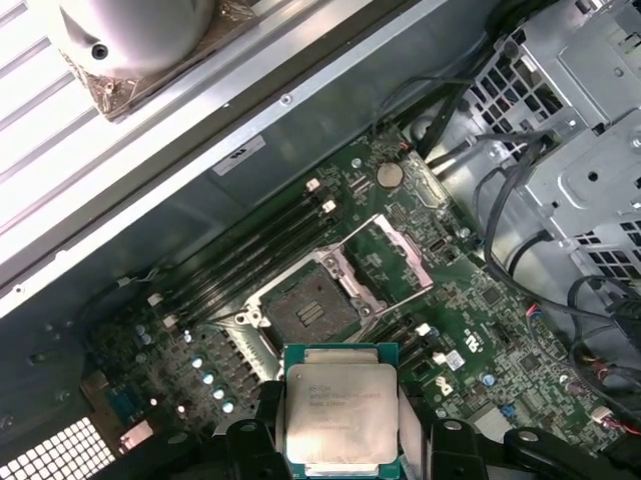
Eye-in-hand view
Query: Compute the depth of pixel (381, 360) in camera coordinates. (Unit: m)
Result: Somewhere near 0.167 m.
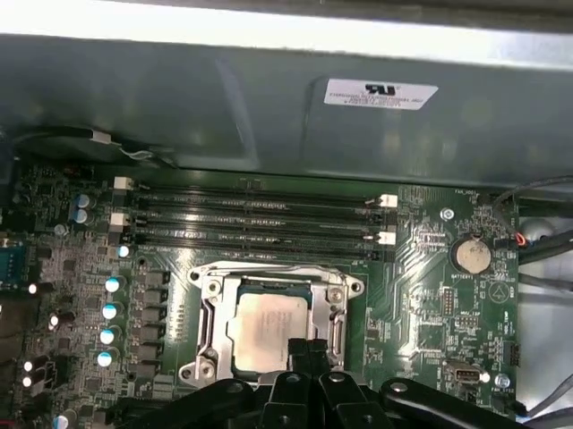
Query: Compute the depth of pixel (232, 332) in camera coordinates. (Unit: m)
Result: Somewhere near 0.198 m.
